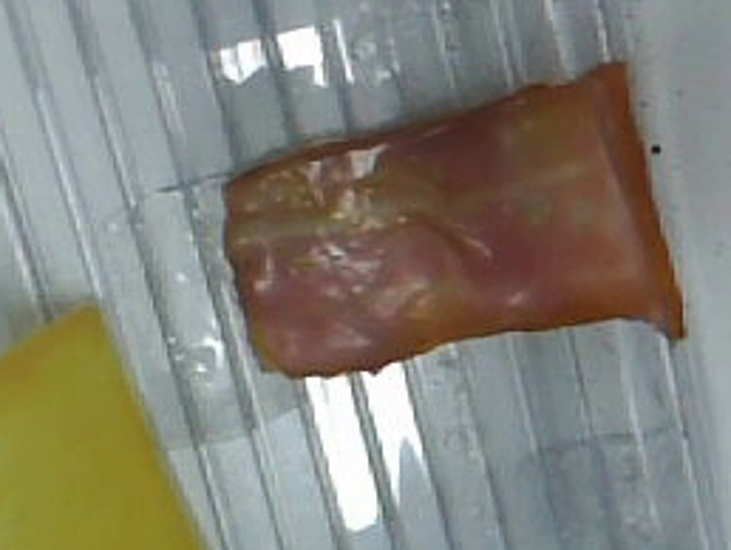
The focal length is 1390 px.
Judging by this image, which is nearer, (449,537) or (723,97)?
(723,97)

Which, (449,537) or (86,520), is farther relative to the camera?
(449,537)

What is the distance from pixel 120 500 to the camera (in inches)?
10.53

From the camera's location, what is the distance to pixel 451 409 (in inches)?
11.02

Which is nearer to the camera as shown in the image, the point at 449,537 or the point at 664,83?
the point at 664,83

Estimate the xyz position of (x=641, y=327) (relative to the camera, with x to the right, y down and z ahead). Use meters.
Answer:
(0.055, 0.010, 0.274)

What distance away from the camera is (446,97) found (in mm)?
267

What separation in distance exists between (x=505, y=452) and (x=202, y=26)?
4.03 inches

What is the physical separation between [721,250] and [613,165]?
3.3 cm

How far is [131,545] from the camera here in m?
0.269

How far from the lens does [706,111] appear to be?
0.265 meters

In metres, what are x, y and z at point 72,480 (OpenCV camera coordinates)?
(-0.052, 0.037, 0.259)

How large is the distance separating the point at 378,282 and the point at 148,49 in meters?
0.061

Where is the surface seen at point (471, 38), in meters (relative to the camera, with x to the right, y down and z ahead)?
(0.020, -0.045, 0.265)

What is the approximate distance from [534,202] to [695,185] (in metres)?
0.035

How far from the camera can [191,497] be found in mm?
286

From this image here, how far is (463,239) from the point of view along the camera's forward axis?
26.4 centimetres

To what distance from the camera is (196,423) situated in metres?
0.284

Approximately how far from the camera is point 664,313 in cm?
26.7

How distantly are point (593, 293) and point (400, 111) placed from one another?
0.166ft
